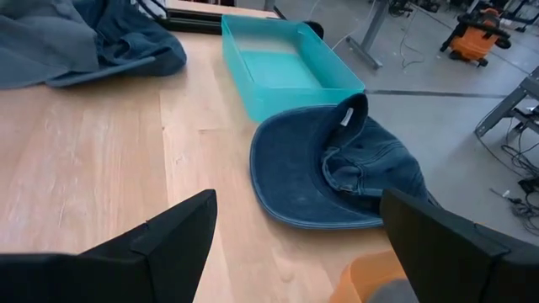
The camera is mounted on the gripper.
Which side edge of the image, left or right, would the orange bin @ (x=375, y=268) reach first if pushed sideways along the shortest route out?
=> right
To come at the hat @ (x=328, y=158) from its side facing the gripper, should you approach it from its right or left, in the camera's view?
=> left
